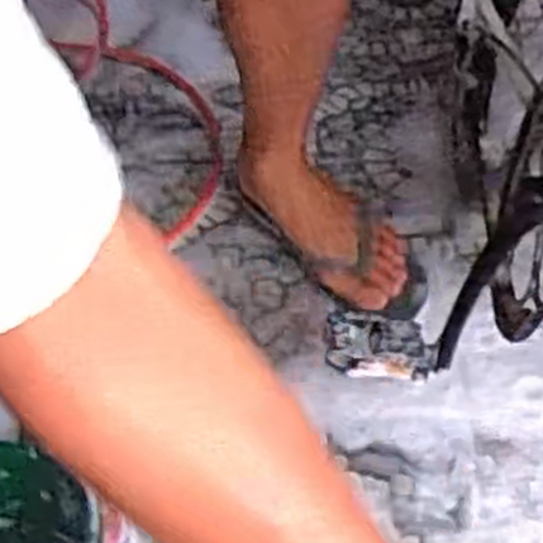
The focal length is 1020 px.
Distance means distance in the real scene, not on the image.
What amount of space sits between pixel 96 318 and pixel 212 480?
0.07 metres

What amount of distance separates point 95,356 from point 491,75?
87.0cm

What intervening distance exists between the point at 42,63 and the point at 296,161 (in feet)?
2.50

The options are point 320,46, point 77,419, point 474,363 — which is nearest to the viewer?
point 77,419

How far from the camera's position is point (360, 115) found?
133.4 centimetres

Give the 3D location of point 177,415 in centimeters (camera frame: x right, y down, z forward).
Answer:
(-3.2, 4.9, 34.2)

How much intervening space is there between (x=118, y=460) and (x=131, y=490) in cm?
1.3

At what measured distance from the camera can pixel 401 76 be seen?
1.35 metres

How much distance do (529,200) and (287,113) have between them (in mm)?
244

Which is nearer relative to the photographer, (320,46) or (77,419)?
(77,419)

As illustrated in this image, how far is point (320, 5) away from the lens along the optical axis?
2.862ft

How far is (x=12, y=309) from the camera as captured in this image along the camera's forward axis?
32.3 cm

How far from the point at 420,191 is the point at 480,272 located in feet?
1.36

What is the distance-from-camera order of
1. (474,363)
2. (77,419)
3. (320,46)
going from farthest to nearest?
(474,363) → (320,46) → (77,419)

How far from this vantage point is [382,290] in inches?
42.25

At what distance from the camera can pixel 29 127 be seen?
31.3 centimetres

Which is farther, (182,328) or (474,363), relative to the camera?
(474,363)

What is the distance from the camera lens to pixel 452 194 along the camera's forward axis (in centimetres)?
127.4

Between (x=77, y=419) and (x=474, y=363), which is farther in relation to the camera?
(x=474, y=363)

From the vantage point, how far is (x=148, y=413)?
0.34m

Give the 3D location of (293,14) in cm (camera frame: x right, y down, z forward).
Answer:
(1.7, -21.4, 88.1)

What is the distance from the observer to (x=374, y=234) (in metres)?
1.09

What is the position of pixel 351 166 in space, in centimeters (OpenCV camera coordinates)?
(9.6, -12.6, 126.4)
